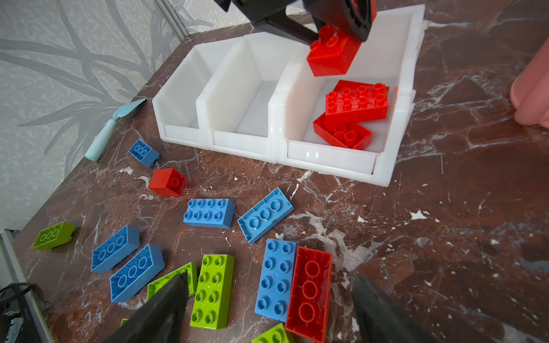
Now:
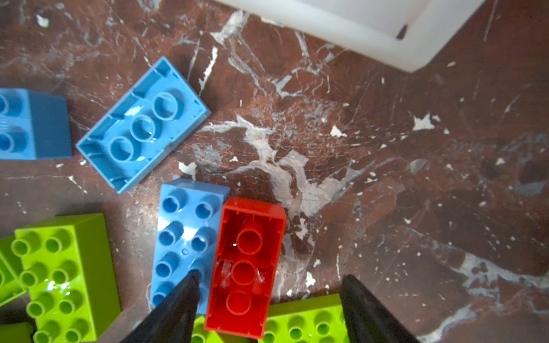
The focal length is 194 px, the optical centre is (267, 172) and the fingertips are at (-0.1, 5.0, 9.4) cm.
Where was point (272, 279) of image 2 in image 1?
[326, 299]
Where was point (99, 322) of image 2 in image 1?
[219, 319]
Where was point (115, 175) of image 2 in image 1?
[247, 235]
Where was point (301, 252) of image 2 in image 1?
[346, 299]
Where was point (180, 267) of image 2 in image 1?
[273, 285]
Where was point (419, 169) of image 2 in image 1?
[425, 244]
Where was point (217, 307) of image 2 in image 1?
[293, 313]
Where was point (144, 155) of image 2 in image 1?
[261, 226]
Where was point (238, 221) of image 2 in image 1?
[306, 256]
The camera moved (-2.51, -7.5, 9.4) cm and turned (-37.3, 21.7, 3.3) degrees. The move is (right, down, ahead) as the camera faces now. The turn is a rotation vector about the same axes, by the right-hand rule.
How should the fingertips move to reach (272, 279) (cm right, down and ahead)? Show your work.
Match in image 1: (326, 299)
Lens distortion: small
Without the rotation = (326, 299) rotated by (37.3, -21.7, -3.3) degrees = (248, 154)
Shift in y = 154 − 279 = -125 px
Pixels from centre = 154 − 172 = -18 px
Depth = (focal length × move down − pixels from centre × move ahead) ÷ shift = (194 × (-7.5) − (-18) × 9.4) ÷ (-125) = (-1455 − (-169.2)) ÷ (-125) = -1285.8 ÷ (-125) = 10.3 cm
Right of the camera ≈ 0.3 cm
Down from the camera ≈ 5.3 cm
From the fingertips = (right, down, depth) − fingertips = (0.3, 5.3, 10.3) − (-0.1, 5.0, 9.4) = (0.4, 0.3, 0.9) cm
Between the fingers? maybe
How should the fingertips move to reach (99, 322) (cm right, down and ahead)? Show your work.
Match in image 1: (219, 319)
Lens distortion: small
Without the rotation = (219, 319) rotated by (37.3, -21.7, -3.3) degrees = (154, 183)
Shift in y = 183 − 322 = -139 px
Pixels from centre = 183 − 172 = 11 px
Depth = (focal length × move down − pixels from centre × move ahead) ÷ shift = (194 × (-7.5) − 11 × 9.4) ÷ (-139) = (-1455 − 103.4) ÷ (-139) = -1558.4 ÷ (-139) = 11.2 cm
Right of the camera ≈ -9.7 cm
Down from the camera ≈ 8.1 cm
From the fingertips = (right, down, depth) − fingertips = (-9.7, 8.1, 11.2) − (-0.1, 5.0, 9.4) = (-9.6, 3.1, 1.8) cm
Between the fingers? no
